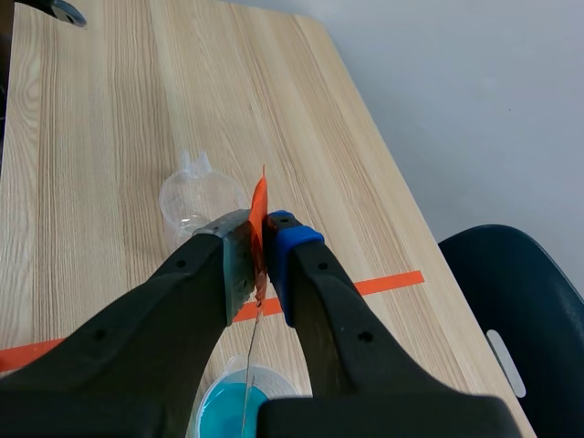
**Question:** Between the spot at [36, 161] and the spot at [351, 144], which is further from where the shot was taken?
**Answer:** spot at [351, 144]

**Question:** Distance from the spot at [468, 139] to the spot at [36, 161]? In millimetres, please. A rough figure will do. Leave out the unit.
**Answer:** 958

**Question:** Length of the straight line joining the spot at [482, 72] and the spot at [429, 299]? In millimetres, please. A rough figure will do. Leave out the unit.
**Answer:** 593

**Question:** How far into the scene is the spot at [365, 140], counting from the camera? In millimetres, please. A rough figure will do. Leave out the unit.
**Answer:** 681

